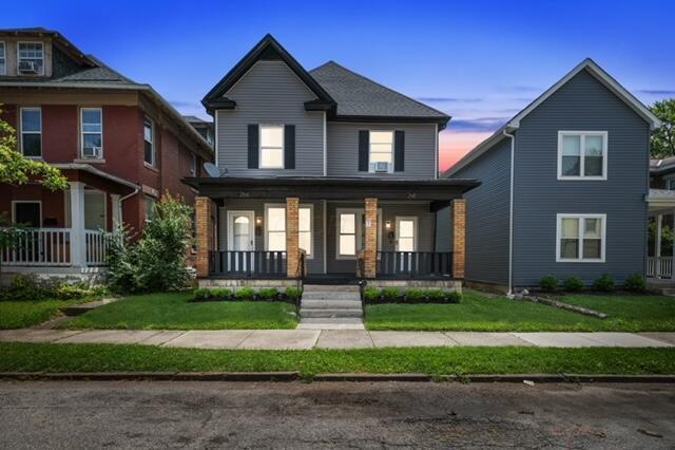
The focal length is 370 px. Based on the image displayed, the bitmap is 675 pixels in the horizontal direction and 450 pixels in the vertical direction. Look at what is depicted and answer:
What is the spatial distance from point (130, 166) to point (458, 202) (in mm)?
11813

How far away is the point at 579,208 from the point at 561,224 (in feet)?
2.96

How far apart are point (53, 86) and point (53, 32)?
2.33m

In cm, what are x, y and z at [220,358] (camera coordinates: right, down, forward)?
(-191, 218, 607)

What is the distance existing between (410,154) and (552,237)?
20.4ft

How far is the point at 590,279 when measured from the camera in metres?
14.0

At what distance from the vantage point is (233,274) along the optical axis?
38.0 ft

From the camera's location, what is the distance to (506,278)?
14.4 m

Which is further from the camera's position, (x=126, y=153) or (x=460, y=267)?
(x=126, y=153)

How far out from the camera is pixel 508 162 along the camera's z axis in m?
14.6

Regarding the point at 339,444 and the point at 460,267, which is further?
the point at 460,267

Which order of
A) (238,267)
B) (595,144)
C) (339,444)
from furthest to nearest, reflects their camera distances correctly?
(595,144) → (238,267) → (339,444)

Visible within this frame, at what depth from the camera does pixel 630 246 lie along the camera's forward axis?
14.1m

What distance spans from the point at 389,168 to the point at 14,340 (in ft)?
39.0

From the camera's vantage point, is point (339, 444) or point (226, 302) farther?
point (226, 302)

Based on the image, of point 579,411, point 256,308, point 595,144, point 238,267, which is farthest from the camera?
point 595,144

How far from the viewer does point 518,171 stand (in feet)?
46.6

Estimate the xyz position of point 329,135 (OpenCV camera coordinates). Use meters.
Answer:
(-0.31, -3.49, 14.54)

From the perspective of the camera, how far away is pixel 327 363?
5.86m

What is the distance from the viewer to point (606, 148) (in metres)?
14.1

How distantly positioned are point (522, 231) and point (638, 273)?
179 inches

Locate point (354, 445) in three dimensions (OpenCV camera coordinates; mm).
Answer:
(172, 2177, 3676)

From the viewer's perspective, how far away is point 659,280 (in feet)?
52.0
